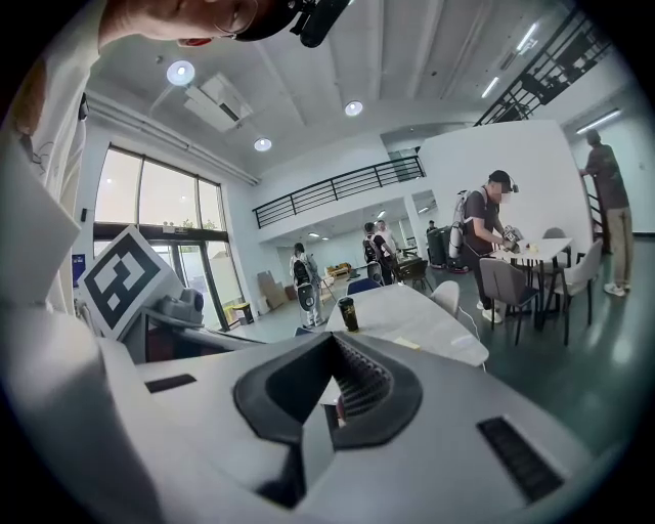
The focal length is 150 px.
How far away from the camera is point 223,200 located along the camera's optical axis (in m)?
4.053

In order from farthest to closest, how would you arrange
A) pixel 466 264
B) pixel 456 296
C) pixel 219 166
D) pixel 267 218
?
pixel 267 218
pixel 219 166
pixel 466 264
pixel 456 296

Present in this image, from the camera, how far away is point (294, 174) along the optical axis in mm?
4673

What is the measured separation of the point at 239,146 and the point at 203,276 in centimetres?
396.6

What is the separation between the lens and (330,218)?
4697 millimetres

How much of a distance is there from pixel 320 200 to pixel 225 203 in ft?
9.820

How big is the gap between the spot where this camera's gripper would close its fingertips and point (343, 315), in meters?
0.718

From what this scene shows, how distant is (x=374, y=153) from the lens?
13.774ft

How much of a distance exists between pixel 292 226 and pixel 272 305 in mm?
2634

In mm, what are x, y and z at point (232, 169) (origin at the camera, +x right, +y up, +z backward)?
(-2983, 2673, -3781)

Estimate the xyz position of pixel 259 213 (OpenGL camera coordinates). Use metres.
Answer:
(-2.580, 1.591, -5.065)

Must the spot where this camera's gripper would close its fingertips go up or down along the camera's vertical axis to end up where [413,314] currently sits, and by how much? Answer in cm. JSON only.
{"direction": "down", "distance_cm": 27.1}

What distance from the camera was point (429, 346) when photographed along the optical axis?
49.6 cm

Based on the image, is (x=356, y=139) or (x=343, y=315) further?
(x=356, y=139)

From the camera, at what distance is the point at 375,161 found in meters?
4.239

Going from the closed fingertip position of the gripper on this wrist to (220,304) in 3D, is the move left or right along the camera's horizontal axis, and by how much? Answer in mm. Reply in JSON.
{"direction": "left", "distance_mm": 2847}

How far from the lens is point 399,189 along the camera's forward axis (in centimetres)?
416.0

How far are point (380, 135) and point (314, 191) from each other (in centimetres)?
287.4

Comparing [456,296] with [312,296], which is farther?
[312,296]

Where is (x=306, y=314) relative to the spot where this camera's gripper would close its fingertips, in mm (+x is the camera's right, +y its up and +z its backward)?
(-461, -998, -2613)

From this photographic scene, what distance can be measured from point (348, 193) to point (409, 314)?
14.257 feet

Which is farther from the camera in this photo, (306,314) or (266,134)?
(266,134)

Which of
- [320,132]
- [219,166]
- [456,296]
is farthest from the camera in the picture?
[320,132]

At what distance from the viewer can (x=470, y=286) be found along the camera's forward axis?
6.966 feet

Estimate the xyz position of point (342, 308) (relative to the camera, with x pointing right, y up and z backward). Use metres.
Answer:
(0.054, -0.262, -0.771)

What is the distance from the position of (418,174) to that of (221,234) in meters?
6.280

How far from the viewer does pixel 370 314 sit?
3.132 ft
